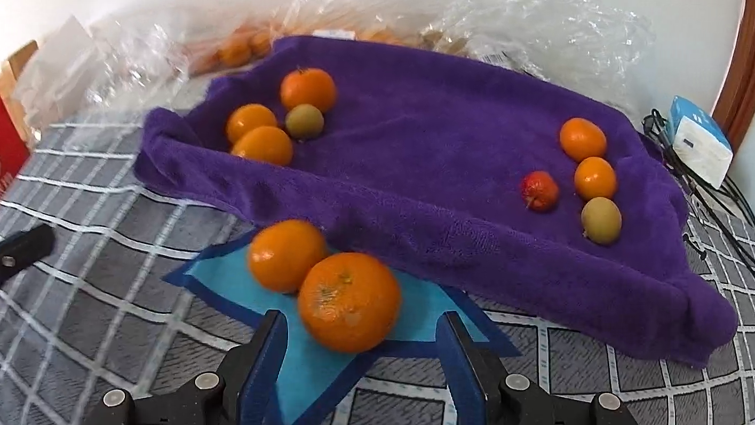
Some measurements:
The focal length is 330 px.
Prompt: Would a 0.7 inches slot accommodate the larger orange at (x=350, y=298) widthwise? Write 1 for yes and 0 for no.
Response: 0

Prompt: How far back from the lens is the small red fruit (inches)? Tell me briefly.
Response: Close to 6.7 inches.

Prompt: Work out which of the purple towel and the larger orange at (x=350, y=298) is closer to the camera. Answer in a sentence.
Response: The larger orange is closer to the camera.

